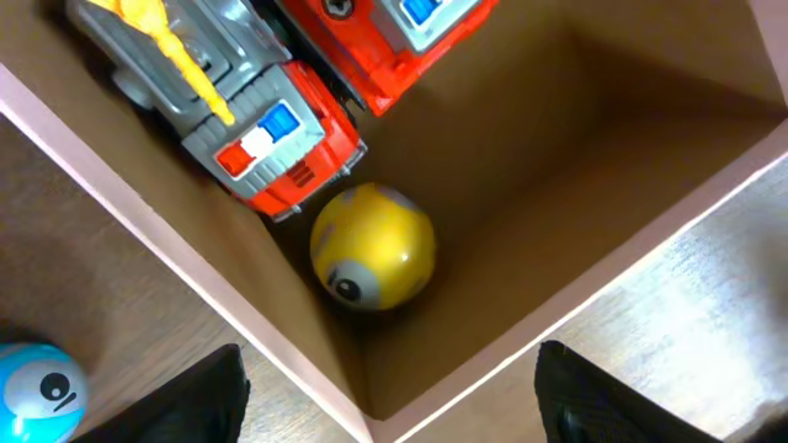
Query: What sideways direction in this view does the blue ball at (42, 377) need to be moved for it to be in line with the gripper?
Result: right
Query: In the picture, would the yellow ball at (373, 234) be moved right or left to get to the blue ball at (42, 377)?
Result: left
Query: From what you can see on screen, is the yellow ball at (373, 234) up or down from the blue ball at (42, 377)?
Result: up
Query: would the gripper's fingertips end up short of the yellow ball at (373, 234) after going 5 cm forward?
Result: yes
